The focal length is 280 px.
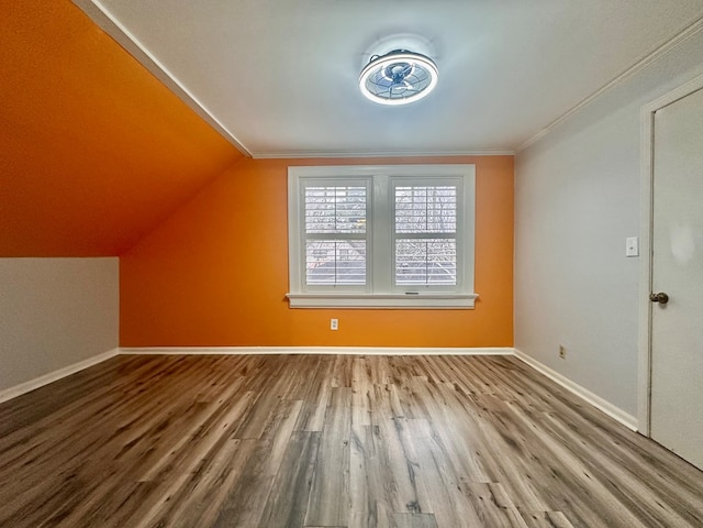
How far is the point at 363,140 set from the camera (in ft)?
9.58

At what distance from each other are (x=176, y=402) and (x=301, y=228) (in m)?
2.03

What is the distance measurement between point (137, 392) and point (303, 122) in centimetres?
274

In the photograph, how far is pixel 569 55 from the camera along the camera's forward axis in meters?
1.68

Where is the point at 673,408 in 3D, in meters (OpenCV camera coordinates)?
(1.86, 0.83, 1.61)

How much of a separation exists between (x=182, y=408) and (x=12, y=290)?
179cm

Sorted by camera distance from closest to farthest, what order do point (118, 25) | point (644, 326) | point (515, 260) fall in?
point (118, 25) < point (644, 326) < point (515, 260)

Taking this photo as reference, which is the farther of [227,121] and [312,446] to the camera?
[227,121]

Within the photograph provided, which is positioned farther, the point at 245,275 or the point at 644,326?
the point at 245,275

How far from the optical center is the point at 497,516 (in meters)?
1.22

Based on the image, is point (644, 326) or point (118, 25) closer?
point (118, 25)

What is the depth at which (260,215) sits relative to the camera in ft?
10.8

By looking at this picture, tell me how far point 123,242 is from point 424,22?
349 centimetres

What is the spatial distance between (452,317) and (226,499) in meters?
2.68

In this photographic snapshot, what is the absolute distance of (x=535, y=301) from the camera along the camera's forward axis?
2.88 m

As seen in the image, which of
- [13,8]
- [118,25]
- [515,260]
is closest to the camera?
[13,8]

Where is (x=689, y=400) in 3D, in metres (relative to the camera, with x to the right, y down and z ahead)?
(1.86, 0.75, 1.54)

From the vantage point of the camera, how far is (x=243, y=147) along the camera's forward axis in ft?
10.0

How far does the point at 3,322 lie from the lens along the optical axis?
2264 millimetres

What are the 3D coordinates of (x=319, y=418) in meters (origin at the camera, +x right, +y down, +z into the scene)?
(-0.23, 1.09, 1.97)

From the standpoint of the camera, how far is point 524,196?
3.05m

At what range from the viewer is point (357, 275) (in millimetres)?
3320

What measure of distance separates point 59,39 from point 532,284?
3.89 metres
